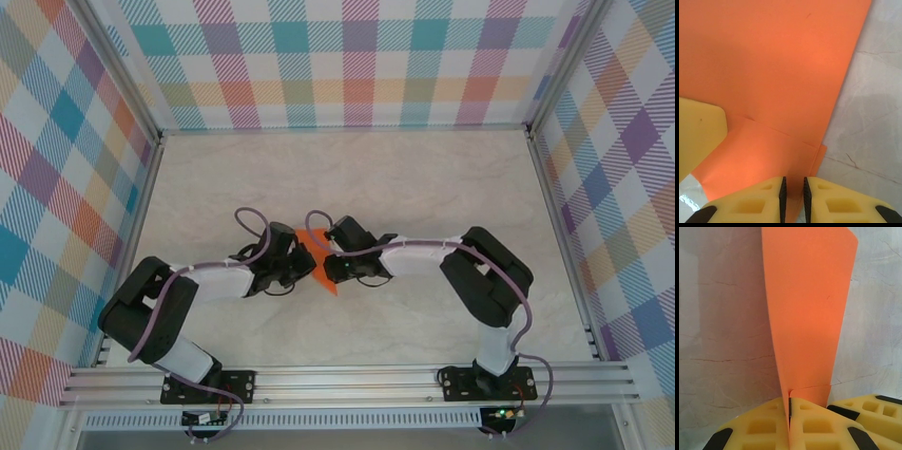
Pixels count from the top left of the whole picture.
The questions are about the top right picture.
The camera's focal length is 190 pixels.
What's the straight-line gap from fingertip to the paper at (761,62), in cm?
6.5
